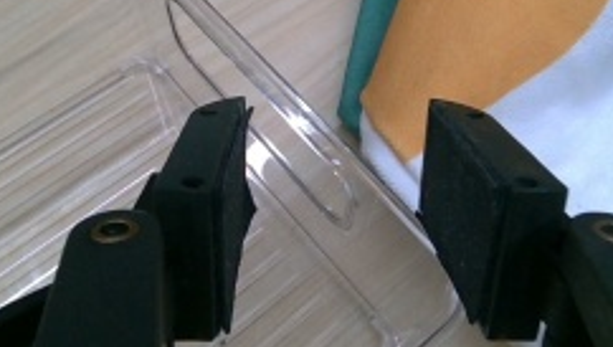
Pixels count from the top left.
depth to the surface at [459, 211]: 9.5 cm.
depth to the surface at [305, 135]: 20.6 cm.
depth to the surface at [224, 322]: 8.5 cm.
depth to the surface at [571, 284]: 7.3 cm.
